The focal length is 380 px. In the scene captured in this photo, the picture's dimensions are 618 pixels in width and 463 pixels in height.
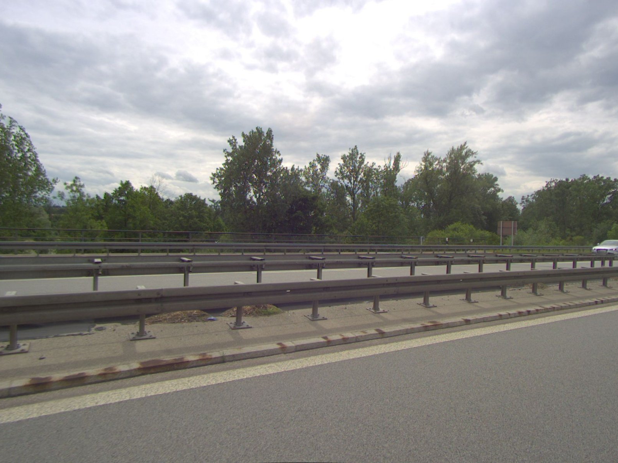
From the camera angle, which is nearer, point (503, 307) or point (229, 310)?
point (229, 310)

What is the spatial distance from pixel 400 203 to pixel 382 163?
337 inches

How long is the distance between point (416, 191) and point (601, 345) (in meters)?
68.8

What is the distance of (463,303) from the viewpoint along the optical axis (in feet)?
26.1

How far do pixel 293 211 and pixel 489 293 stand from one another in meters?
47.9

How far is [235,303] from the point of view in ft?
16.9

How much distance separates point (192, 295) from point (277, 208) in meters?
47.5

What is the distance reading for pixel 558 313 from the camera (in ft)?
26.2

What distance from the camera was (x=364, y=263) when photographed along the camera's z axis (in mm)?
8438

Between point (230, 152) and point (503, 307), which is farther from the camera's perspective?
point (230, 152)

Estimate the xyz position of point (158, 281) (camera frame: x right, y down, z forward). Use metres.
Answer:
(-3.50, 1.11, 8.77)

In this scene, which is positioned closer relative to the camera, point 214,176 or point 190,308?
point 190,308

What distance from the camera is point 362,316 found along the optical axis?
6.44 metres

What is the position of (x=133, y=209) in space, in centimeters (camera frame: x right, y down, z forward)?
(-3173, -382, 6841)

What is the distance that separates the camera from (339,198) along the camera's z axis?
72.7 metres

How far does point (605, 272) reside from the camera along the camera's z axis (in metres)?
11.3

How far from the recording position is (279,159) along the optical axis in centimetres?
5517

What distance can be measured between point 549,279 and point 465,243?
20.4 metres

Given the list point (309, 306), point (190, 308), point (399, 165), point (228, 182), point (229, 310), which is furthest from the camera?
point (399, 165)

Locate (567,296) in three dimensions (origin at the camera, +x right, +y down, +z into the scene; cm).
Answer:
(649, 156, 963)

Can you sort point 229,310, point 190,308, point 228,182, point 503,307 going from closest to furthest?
point 190,308, point 229,310, point 503,307, point 228,182

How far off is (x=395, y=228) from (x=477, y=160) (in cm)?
2846

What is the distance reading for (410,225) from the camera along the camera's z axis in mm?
73673
